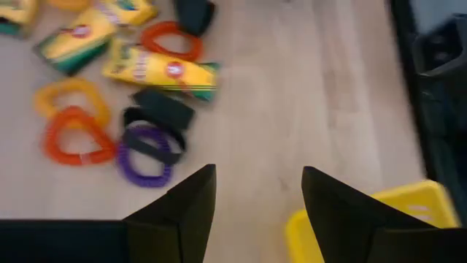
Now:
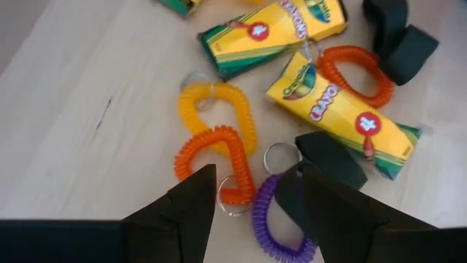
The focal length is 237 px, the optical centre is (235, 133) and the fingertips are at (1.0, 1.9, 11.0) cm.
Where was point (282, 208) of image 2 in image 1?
[141, 152]
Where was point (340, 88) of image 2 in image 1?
[153, 53]
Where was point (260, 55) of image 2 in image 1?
[89, 48]
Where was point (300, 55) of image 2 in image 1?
[119, 39]
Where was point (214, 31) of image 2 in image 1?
[47, 42]
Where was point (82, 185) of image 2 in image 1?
out of view
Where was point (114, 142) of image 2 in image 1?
out of view
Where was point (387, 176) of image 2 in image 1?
[206, 100]
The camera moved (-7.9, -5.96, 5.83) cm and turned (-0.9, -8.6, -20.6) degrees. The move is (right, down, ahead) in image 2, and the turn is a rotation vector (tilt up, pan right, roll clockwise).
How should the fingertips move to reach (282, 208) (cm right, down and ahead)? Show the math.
In image 1: (141, 152)
Lens distortion: small
Corrected for the turn = (141, 152) rotated by (0.9, 8.6, 20.6) degrees = (179, 121)
Parallax in x = 179 − 282 = -103 px
Pixels from centre = 179 − 235 = -56 px
Depth = (focal length × move right − pixels from centre × move ahead) / parallax = (237 × (-7.9) − (-56) × 5.83) / (-103) = (-1872.3 − (-326.48)) / (-103) = -1545.82 / (-103) = 15.0 cm
Right of the camera = (x − centre x) × depth / focal length = (282 − 235) × 15.0 / 237 = 3.0 cm
Down from the camera = (y − centre y) × depth / focal length = (208 − 133) × 15.0 / 237 = 4.7 cm
Offset = (right, down, depth) − fingertips = (3.0, 4.7, 15.0) − (1.0, 1.9, 11.0) = (2.0, 2.8, 4.0) cm
Between the fingers? no
